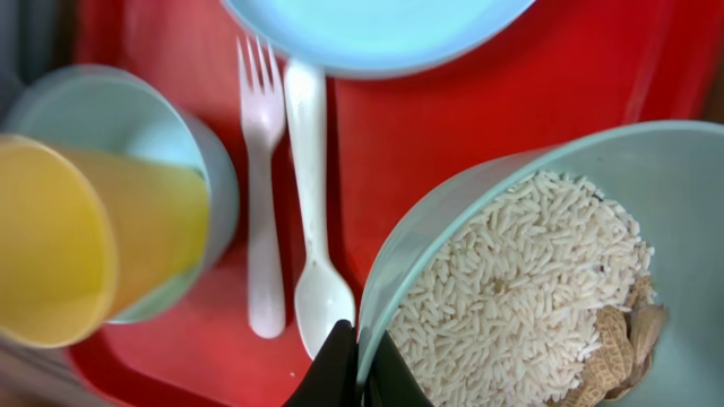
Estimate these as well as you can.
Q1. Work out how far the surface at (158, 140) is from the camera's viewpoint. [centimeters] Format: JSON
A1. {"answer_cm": 21}

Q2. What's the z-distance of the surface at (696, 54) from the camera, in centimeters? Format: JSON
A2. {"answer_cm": 15}

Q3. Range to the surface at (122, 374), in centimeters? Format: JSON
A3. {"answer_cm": 23}

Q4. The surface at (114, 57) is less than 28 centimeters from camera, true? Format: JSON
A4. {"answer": true}

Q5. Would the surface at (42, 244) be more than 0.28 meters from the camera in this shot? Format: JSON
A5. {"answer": false}

